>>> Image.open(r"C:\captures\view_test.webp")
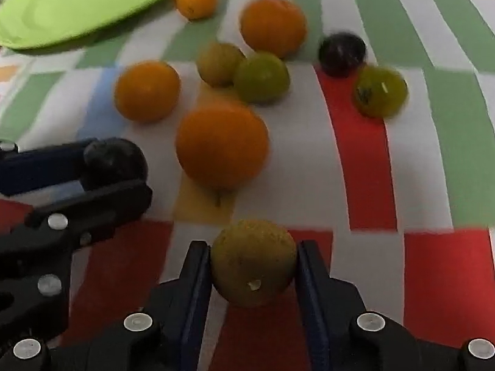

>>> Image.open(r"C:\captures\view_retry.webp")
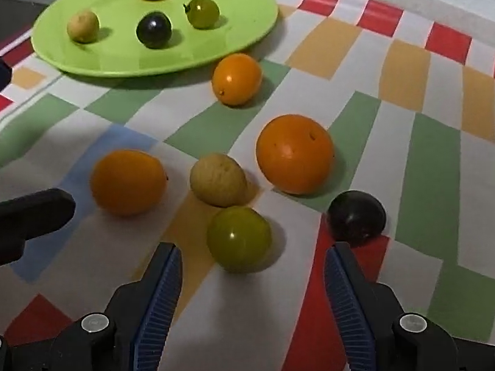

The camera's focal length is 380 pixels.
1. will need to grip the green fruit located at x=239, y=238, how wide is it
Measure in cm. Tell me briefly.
Somewhere near 2.9 centimeters.
